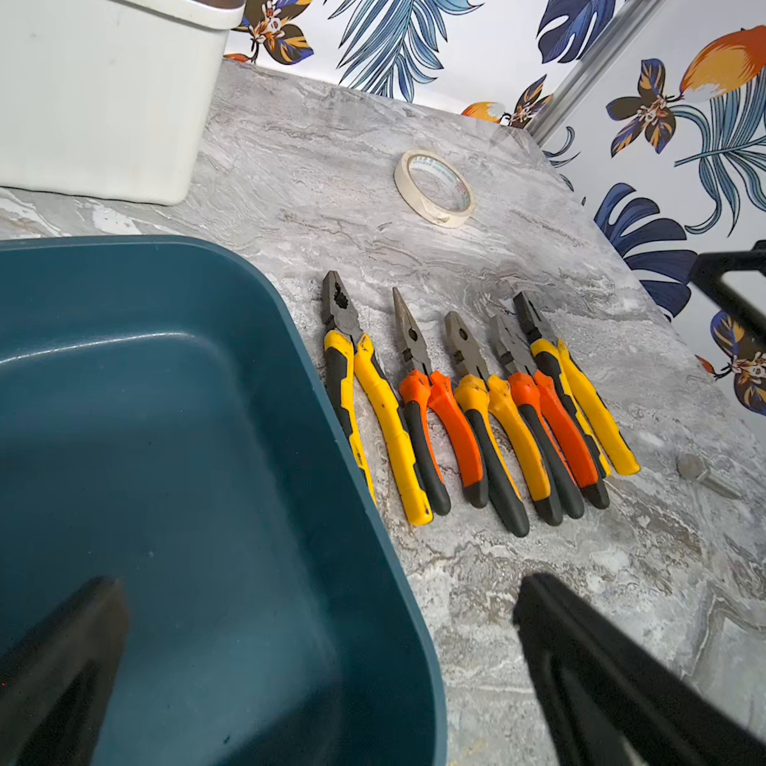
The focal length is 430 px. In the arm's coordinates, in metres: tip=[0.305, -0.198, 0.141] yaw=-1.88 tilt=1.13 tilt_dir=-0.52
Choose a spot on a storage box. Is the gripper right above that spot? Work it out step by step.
Storage box: pixel (84, 432)
Where the gripper would land: (209, 645)
Gap right in the image: about -0.074 m
Gap up in the image: about 0.080 m
Image right, in the arm's axes = (cos(yaw), sin(yaw)) = (cos(-1.88), sin(-1.88)) = (-0.304, -0.953)
Image up, in the arm's axes = (-sin(yaw), cos(yaw)) = (0.953, -0.304)
Move = gap right * image right + gap up * image up = -0.074 * (-0.304, -0.953) + 0.080 * (0.953, -0.304) = (0.099, 0.046) m
New position = tip + move = (0.305, -0.198) + (0.099, 0.046) = (0.404, -0.152) m
Distance to move = sqrt(0.099^2 + 0.046^2) = 0.109 m
Lined up (within 0.02 m)? 0.109 >= 0.02, so no
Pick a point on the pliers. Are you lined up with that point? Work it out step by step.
Pliers: pixel (473, 403)
Where the gripper would land: (209, 645)
Gap right in the image: about 0.165 m
Gap up in the image: about 0.143 m
Image right, in the arm's axes = (cos(yaw), sin(yaw)) = (cos(-1.88), sin(-1.88)) = (-0.304, -0.953)
Image up, in the arm's axes = (-sin(yaw), cos(yaw)) = (0.953, -0.304)
Move = gap right * image right + gap up * image up = 0.165 * (-0.304, -0.953) + 0.143 * (0.953, -0.304) = (0.086, -0.201) m
New position = tip + move = (0.305, -0.198) + (0.086, -0.201) = (0.391, -0.399) m
Distance to move = sqrt(0.086^2 + (-0.201)^2) = 0.219 m
Lined up (within 0.02 m)? 0.219 >= 0.02, so no
